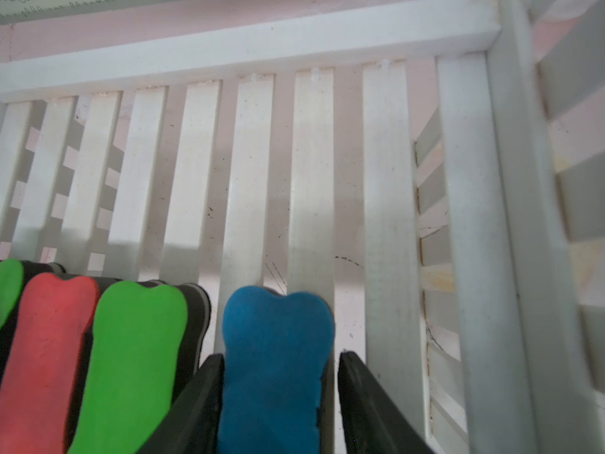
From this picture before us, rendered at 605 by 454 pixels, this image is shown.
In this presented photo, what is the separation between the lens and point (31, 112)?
140 millimetres

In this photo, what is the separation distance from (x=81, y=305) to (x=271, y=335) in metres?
0.077

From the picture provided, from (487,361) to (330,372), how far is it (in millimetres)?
54

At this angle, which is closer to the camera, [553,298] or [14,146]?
[553,298]

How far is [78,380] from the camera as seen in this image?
0.288 ft

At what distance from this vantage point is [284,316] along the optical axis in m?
0.086

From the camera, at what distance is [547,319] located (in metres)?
0.085

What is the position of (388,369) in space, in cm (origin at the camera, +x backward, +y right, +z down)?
(-9.7, 3.1, 4.8)

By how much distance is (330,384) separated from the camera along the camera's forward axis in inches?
3.61

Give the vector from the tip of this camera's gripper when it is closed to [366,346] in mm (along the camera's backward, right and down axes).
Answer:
(-4, 32, -7)

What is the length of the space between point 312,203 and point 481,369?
0.266 ft

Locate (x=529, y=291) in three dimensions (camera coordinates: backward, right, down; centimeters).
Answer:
(-9.1, 7.4, 2.0)

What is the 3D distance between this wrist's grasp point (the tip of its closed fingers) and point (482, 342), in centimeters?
7.2

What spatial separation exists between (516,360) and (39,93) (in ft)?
0.854

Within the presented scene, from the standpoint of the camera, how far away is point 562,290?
0.273 ft

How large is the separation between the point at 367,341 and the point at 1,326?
149mm

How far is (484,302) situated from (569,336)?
0.021 meters

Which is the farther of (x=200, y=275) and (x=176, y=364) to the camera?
(x=200, y=275)

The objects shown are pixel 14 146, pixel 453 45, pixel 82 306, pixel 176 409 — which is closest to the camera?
pixel 176 409

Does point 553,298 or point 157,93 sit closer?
point 553,298

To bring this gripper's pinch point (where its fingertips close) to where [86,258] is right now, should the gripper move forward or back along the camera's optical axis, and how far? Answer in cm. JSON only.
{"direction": "forward", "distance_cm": 2.3}

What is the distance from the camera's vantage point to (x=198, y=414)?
0.223ft

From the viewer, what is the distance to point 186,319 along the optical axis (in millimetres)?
88

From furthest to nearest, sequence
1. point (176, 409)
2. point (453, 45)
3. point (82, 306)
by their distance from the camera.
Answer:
point (453, 45)
point (82, 306)
point (176, 409)

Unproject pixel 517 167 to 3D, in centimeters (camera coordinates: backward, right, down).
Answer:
(-9.8, 7.6, -2.0)

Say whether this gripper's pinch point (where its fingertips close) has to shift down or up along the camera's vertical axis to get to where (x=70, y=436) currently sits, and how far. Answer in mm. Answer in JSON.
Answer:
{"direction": "down", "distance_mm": 21}

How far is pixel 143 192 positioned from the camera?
0.122 metres
